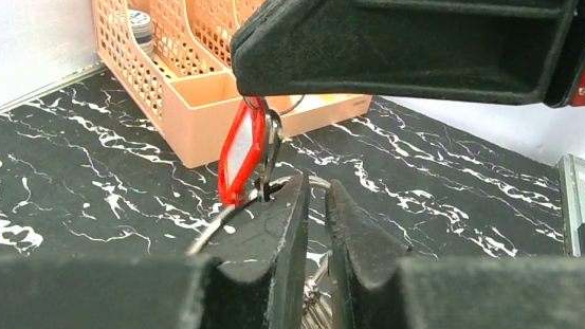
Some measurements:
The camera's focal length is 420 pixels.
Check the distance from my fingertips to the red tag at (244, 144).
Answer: 3.5 centimeters
